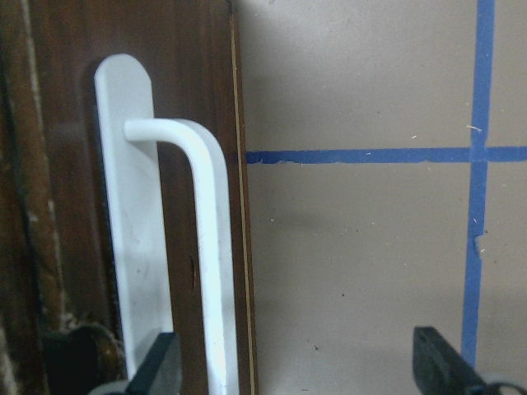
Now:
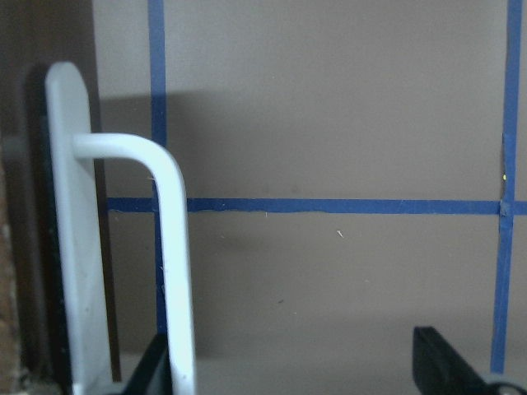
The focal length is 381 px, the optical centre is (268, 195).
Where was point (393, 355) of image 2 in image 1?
out of view
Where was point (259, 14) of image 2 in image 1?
out of view
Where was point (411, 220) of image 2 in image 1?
out of view
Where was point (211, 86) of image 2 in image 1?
out of view
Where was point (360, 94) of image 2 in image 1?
out of view
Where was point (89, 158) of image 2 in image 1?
moved
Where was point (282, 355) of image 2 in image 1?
out of view
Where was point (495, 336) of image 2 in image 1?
out of view
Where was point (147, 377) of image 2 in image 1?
on the gripper
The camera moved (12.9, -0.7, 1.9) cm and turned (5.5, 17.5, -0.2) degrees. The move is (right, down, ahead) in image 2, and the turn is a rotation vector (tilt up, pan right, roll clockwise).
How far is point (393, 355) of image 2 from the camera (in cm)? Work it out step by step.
Match in image 1: out of view, so can't triangulate
Estimated depth: about 27.1 cm
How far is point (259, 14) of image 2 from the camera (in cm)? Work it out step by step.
Match in image 1: out of view, so can't triangulate
Estimated depth: about 25.0 cm
